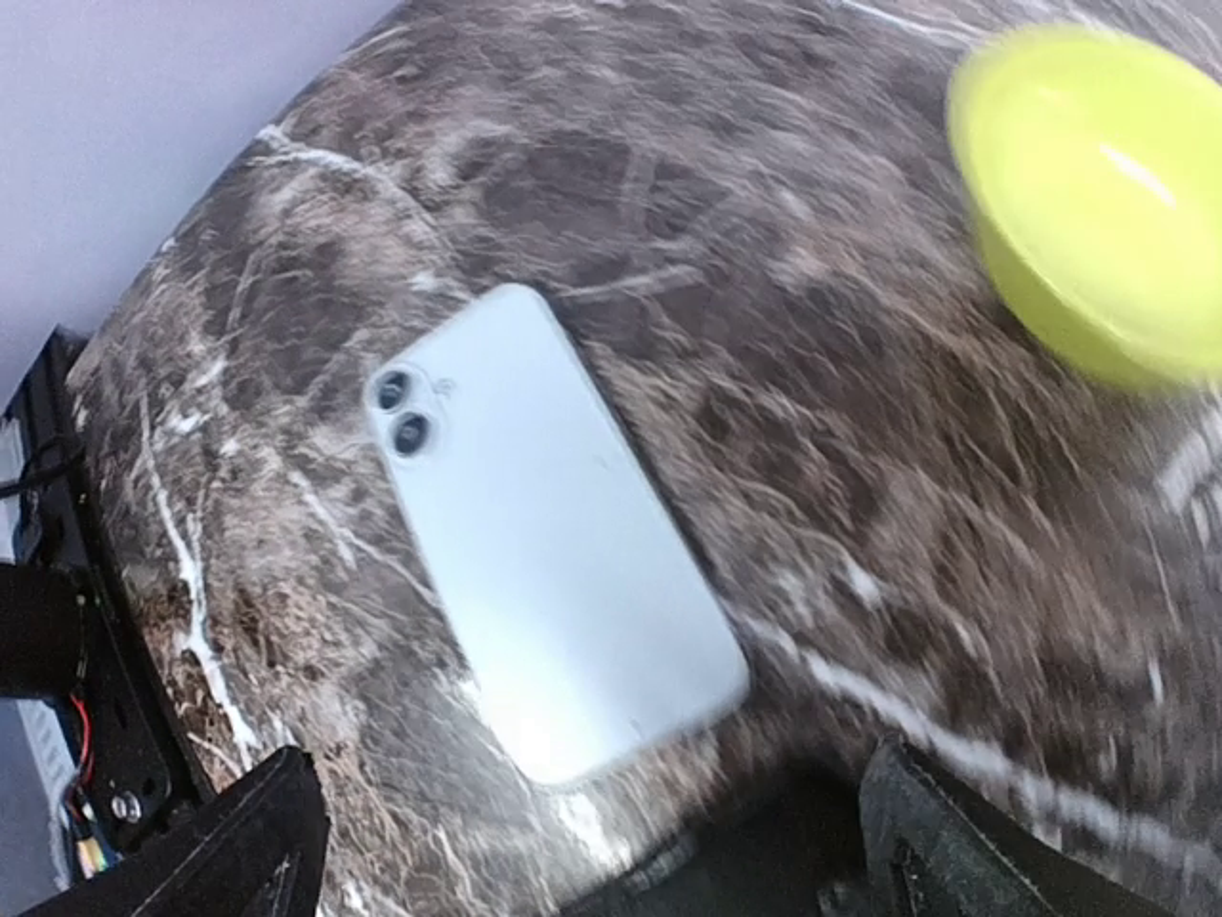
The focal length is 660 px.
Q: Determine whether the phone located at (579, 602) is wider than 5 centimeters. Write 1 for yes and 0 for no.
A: 1
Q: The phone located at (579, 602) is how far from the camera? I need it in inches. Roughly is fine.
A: Depth: 7 inches.
